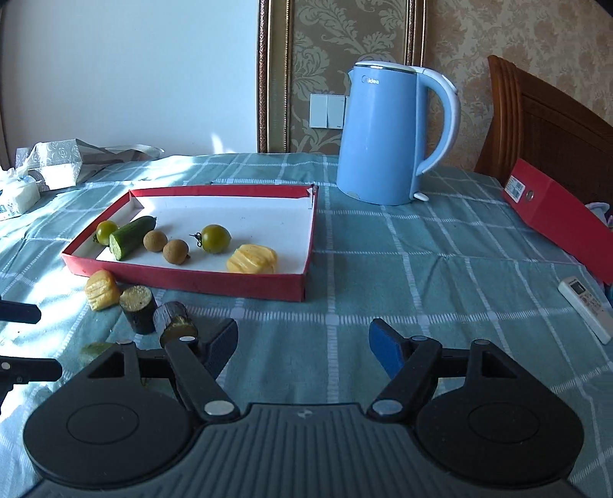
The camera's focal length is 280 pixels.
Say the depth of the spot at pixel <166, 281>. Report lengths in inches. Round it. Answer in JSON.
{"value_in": 11}
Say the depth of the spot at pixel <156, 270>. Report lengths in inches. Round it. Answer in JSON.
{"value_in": 10}
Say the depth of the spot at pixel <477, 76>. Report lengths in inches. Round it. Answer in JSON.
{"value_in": 24}
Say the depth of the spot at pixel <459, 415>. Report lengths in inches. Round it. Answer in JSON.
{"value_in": 2}
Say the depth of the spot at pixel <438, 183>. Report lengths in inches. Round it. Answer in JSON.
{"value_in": 22}
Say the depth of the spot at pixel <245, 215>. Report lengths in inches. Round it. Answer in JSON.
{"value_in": 16}
